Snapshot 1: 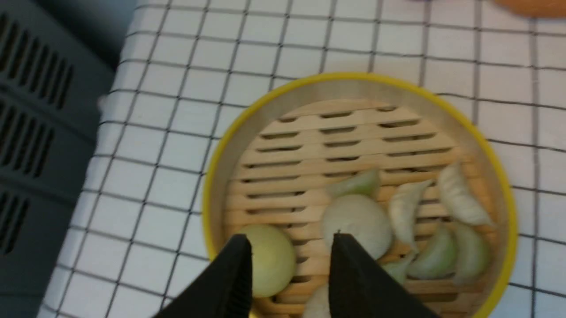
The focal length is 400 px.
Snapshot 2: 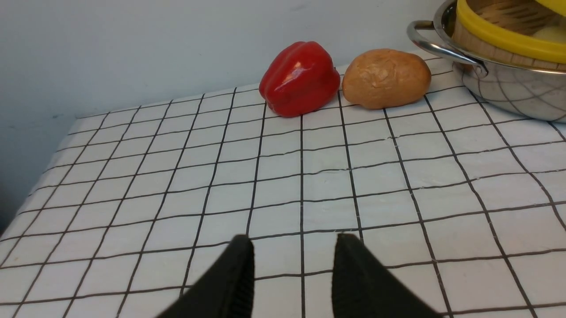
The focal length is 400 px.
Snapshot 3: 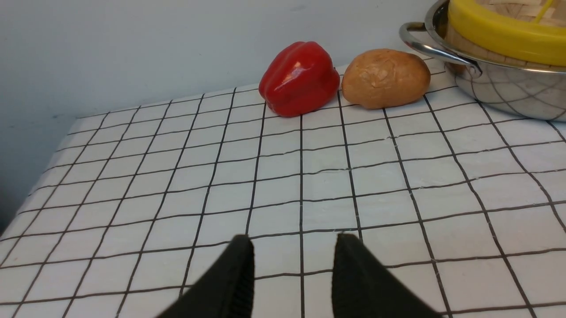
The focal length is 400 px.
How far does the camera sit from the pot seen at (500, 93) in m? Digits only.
0.380
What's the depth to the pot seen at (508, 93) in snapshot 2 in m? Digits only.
0.371
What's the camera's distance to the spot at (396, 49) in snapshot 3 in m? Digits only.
0.547
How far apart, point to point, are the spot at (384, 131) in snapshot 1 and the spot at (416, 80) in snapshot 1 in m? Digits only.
0.062
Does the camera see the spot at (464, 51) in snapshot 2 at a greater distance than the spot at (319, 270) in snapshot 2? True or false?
true
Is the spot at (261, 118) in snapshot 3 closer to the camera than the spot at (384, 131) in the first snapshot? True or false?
false
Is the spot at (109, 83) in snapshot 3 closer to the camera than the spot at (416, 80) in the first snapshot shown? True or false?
false
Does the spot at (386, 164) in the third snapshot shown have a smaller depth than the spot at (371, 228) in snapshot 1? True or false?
false
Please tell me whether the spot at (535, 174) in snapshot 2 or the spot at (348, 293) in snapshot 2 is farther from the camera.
spot at (535, 174) in snapshot 2
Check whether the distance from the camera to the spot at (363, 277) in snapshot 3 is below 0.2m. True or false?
true
